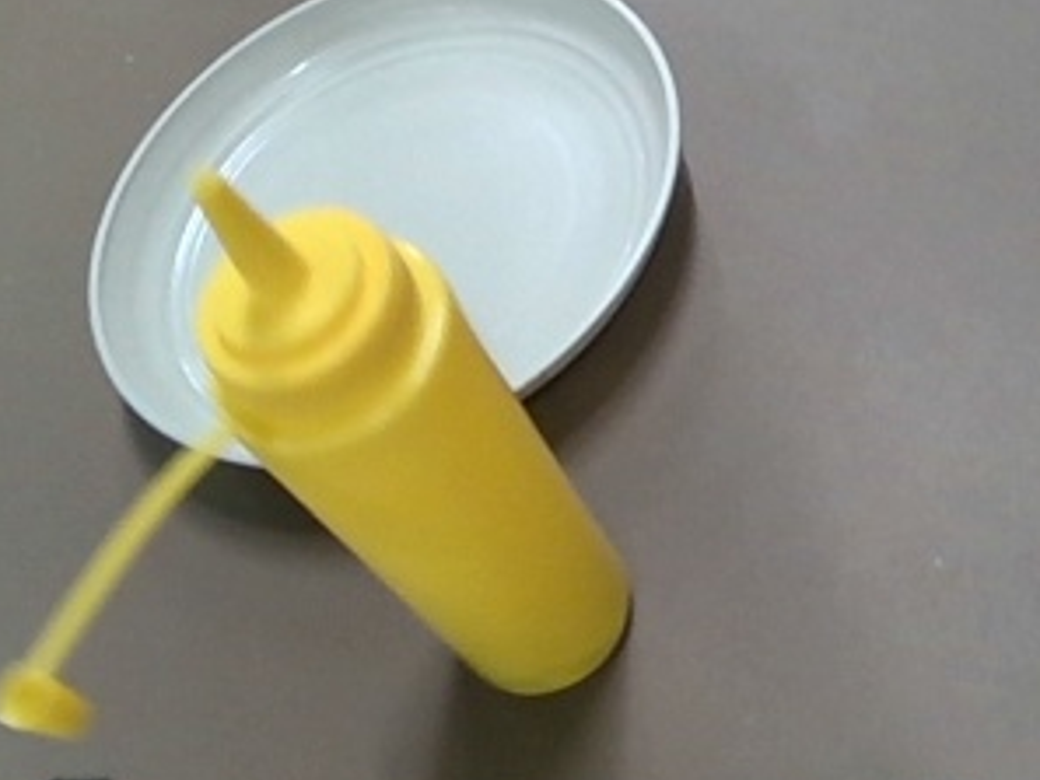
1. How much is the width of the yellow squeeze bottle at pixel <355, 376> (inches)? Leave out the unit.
1.8
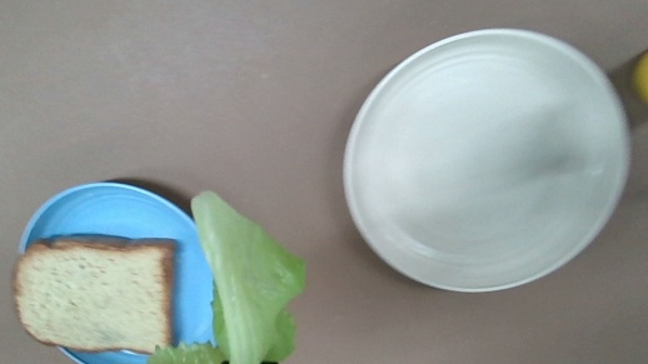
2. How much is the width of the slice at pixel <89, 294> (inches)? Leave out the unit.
5.5
